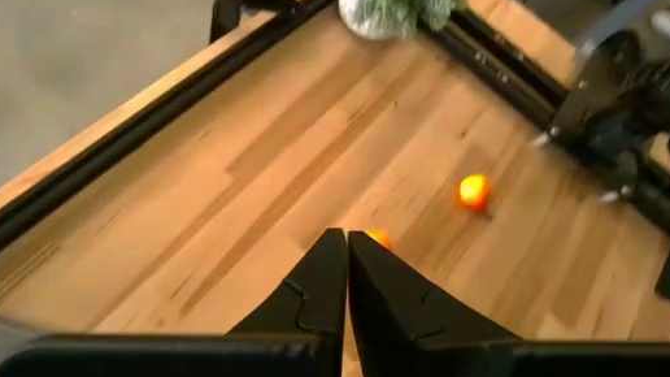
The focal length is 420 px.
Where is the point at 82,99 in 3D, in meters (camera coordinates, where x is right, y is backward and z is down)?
(-0.753, -1.195, -0.265)

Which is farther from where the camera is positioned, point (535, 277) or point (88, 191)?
point (535, 277)

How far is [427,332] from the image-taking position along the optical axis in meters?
0.060

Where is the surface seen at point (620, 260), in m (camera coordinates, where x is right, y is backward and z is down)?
(0.329, -0.506, 0.083)

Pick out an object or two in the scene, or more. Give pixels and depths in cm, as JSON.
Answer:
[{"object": "orange fruit", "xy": [475, 190], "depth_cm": 45.3}, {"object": "black frame rail", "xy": [85, 180], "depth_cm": 34.5}]

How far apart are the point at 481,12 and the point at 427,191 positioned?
0.964 feet

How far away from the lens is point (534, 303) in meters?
0.447

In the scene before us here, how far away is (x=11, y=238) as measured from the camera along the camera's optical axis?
0.311m

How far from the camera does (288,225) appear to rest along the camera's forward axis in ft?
1.297

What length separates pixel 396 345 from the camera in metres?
0.067

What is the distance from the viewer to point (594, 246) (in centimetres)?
50.2

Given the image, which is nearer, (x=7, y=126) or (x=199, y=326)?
(x=199, y=326)

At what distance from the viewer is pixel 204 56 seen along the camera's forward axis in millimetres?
421

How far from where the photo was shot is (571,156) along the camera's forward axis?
54.8cm

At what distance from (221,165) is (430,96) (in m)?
0.268

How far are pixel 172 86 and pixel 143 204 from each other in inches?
4.62

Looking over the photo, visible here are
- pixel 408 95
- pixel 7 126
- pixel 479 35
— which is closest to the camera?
pixel 408 95

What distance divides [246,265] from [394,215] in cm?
16.0
